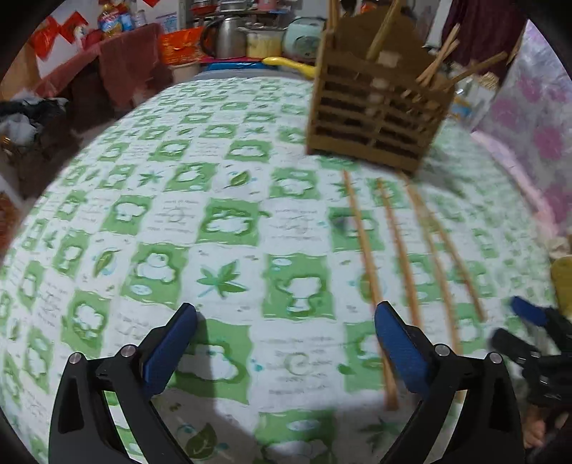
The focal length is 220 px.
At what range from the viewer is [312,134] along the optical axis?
0.21 metres

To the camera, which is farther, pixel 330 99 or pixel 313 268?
pixel 330 99

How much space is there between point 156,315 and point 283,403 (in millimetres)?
85

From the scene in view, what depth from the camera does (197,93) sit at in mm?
345

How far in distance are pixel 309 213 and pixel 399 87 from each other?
158 mm

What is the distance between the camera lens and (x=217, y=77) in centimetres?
46.1

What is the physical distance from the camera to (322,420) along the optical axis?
8.5 cm

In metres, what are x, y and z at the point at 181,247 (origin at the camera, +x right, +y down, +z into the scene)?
(-0.071, 0.003, 0.136)

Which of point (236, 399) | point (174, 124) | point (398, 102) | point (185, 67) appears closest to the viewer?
point (236, 399)

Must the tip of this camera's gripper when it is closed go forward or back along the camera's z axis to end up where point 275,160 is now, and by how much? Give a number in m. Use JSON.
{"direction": "forward", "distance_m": 0.076}

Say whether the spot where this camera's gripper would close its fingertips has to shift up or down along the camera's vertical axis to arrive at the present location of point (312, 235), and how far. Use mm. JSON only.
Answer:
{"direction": "up", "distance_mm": 40}

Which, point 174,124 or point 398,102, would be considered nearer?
point 398,102

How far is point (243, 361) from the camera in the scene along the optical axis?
10.1 centimetres

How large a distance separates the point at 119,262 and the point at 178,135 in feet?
0.60

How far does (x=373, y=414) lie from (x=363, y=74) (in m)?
0.26

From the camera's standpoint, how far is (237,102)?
304 mm

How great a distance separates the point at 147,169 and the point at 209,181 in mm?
78

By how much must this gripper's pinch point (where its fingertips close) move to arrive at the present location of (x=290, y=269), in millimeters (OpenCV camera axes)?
(2, -18, 7)

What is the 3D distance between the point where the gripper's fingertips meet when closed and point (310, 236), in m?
0.05

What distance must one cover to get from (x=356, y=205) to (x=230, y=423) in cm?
18.3

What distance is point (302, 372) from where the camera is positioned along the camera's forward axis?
0.10m

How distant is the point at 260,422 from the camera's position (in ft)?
0.27

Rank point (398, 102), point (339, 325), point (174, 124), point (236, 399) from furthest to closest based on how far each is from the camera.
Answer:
point (174, 124) → point (398, 102) → point (339, 325) → point (236, 399)

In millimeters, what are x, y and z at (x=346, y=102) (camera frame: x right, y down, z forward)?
(58, -137, 176)

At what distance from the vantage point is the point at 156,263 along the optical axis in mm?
125

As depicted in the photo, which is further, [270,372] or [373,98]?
[373,98]

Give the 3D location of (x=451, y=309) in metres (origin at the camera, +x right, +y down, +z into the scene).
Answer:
(0.130, 0.053, 0.133)
